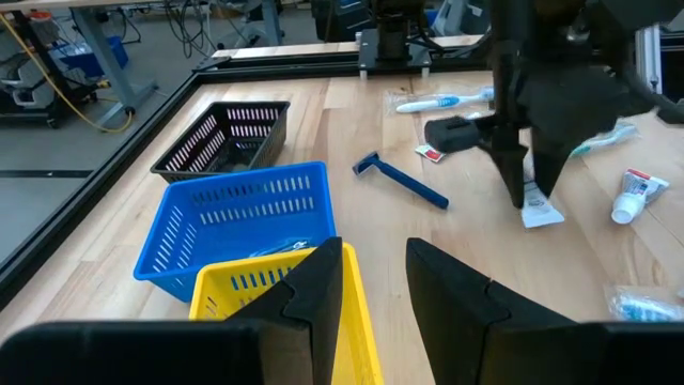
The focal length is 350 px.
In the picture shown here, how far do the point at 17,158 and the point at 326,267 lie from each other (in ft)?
9.334

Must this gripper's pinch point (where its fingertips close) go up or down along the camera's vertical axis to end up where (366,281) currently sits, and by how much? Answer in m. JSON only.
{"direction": "down", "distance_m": 0.055}

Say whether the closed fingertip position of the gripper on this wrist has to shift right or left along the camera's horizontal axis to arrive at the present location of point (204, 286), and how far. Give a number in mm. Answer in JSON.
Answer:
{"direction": "left", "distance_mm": 108}

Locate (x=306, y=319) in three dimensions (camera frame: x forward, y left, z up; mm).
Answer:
(60, 7, -22)

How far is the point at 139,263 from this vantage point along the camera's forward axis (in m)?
0.259

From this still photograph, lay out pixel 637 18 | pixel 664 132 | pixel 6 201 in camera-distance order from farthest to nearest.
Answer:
pixel 6 201 → pixel 664 132 → pixel 637 18

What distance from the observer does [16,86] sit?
2186mm

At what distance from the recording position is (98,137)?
223.2 cm

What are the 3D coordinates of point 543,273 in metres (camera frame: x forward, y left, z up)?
(0.290, -0.168, -0.065)

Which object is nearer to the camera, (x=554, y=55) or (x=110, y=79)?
(x=554, y=55)

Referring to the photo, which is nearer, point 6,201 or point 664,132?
point 664,132

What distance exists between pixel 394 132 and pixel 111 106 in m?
2.786

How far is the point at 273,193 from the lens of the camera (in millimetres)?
348

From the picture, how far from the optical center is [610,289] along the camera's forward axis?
0.898 feet

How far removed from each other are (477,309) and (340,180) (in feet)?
1.134

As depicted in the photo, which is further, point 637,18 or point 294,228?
point 294,228

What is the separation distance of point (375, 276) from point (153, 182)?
12.12 inches

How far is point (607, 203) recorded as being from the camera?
342mm

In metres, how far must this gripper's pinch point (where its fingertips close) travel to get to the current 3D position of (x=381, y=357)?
0.172

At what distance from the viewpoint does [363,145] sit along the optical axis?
1.479ft

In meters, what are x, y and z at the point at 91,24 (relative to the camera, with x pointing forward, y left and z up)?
(2.188, 1.621, 1.097)

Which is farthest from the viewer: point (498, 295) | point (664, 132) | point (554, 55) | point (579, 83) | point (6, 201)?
point (6, 201)

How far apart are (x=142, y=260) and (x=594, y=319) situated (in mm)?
344

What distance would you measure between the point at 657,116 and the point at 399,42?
37.7 centimetres

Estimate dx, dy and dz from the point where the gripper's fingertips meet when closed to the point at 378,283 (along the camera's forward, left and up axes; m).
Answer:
(0.186, -0.019, -0.056)

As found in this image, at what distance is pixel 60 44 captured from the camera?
2.671 m

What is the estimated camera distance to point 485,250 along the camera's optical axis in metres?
0.312
